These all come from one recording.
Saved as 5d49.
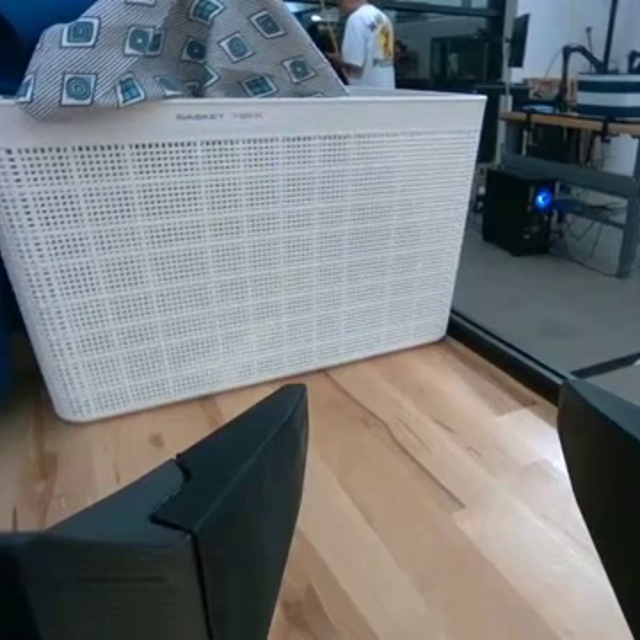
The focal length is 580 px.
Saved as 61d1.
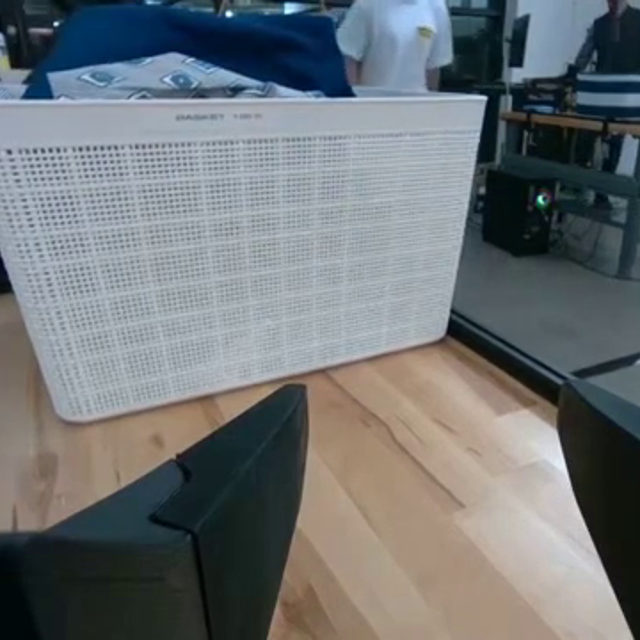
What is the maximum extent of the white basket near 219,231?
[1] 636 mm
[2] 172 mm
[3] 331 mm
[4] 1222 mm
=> 3
